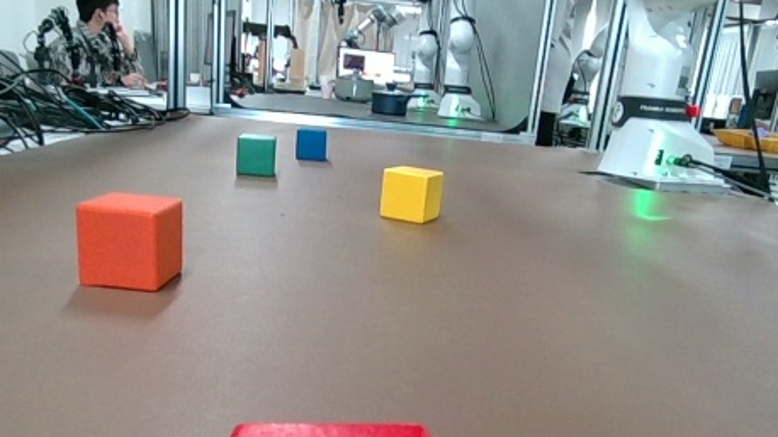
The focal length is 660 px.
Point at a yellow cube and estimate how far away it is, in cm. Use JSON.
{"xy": [411, 189], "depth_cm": 66.2}
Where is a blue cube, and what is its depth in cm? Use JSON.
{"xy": [310, 138], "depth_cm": 109.6}
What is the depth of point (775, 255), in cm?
68.8
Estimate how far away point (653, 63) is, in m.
1.124
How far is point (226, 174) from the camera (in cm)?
86.2
